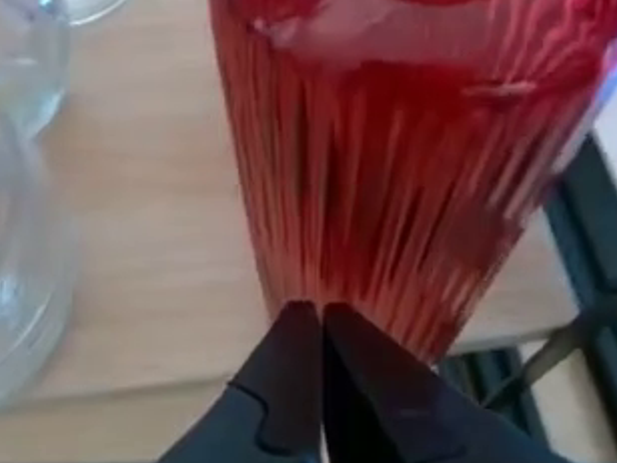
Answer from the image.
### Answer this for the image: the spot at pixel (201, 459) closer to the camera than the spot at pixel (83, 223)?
Yep.

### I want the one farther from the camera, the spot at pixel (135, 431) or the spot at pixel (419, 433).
spot at pixel (135, 431)

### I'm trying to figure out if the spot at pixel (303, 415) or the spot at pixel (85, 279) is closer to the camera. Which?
spot at pixel (303, 415)

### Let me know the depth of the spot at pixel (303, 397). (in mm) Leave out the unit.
71

